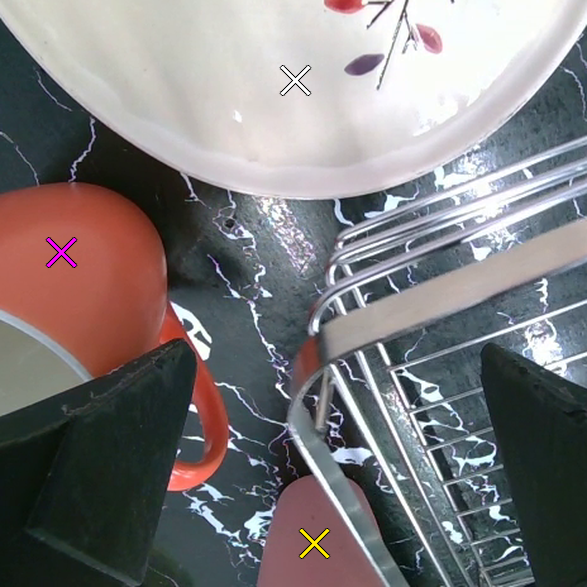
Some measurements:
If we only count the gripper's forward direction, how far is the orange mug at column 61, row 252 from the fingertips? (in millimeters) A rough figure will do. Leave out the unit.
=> 12
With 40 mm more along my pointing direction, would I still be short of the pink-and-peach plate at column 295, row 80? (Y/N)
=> Y.
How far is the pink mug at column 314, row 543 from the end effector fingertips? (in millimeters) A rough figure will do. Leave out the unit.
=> 144
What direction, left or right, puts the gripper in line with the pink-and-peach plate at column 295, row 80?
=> left
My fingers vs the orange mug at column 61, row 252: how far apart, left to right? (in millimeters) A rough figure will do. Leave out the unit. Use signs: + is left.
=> +77
